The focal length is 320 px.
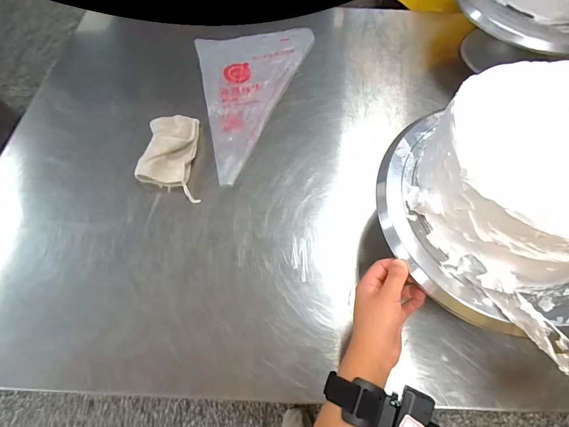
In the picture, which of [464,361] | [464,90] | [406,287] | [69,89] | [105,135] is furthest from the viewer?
[69,89]

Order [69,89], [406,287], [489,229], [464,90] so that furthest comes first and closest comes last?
1. [69,89]
2. [406,287]
3. [464,90]
4. [489,229]

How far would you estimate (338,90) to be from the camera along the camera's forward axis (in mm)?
620

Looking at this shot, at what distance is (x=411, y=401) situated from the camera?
287mm

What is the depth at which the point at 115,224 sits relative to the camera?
1.767 feet

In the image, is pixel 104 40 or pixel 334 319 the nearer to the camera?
pixel 334 319

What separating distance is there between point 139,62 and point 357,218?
1.719 ft

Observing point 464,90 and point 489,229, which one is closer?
point 489,229

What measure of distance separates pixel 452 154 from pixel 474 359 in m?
0.294

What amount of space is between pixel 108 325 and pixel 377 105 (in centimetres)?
56.3

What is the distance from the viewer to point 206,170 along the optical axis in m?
0.560

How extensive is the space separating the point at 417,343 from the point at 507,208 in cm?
25.0

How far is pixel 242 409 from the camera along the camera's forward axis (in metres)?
1.086

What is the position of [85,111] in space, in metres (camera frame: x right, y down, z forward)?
(-0.353, -0.184, 0.629)

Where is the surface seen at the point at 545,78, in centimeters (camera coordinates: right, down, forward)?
(26.1, -13.5, 29.6)

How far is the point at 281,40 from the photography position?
26.81 inches

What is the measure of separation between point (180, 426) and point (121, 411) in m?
0.199

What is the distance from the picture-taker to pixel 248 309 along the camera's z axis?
0.464 m

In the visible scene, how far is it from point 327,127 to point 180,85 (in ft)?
0.960

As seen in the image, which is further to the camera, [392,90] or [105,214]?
[392,90]

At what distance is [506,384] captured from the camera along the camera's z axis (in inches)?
15.08

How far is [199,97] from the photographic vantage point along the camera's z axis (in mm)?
631

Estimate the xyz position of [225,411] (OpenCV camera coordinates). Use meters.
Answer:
(-0.184, 0.644, 1.085)
